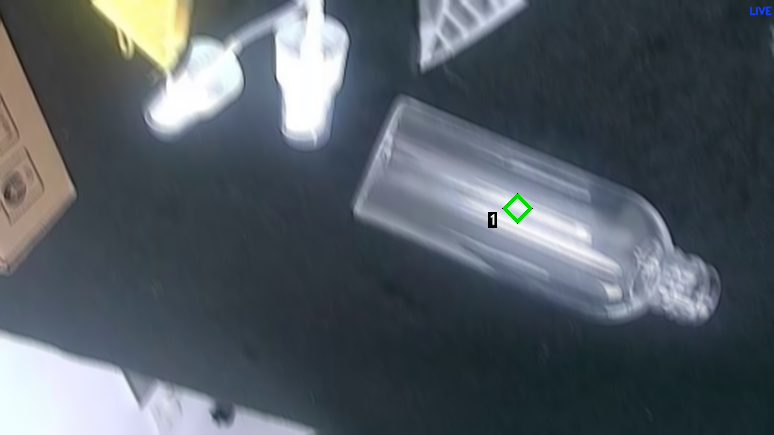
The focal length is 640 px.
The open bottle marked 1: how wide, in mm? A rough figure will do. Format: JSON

{"answer_mm": 45}

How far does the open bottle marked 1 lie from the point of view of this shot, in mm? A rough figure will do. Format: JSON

{"answer_mm": 205}

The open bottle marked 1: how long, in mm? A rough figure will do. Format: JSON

{"answer_mm": 122}

